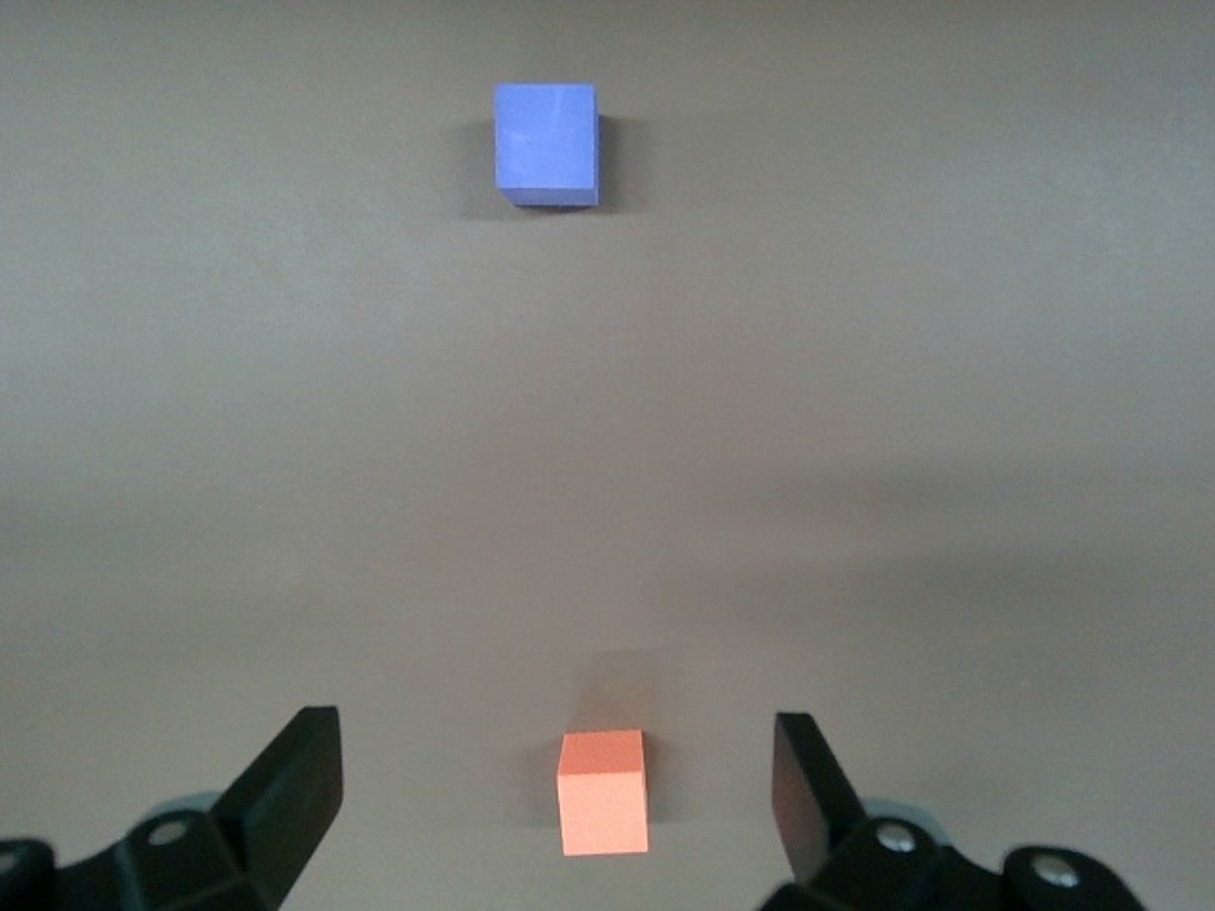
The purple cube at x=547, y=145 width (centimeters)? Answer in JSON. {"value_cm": 6.3}
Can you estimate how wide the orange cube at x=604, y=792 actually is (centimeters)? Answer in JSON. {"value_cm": 6.1}
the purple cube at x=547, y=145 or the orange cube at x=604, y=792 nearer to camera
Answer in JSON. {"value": "purple cube"}
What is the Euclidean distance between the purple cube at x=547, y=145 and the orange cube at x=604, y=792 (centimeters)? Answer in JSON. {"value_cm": 43.0}
